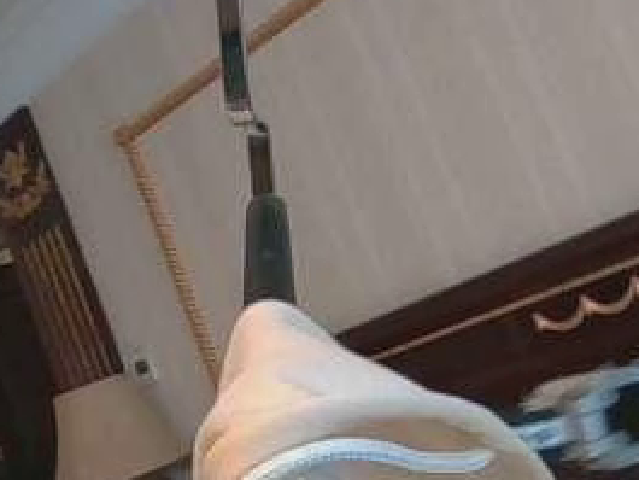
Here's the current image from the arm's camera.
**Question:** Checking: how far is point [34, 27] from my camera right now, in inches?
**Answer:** About 117 inches

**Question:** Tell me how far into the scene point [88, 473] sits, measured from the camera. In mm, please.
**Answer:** About 2526 millimeters

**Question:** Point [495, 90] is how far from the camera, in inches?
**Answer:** About 84 inches

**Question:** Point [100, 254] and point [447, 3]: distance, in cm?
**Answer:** About 135 centimeters

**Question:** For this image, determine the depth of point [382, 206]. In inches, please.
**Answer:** About 91 inches

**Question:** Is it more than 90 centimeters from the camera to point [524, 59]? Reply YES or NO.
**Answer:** YES

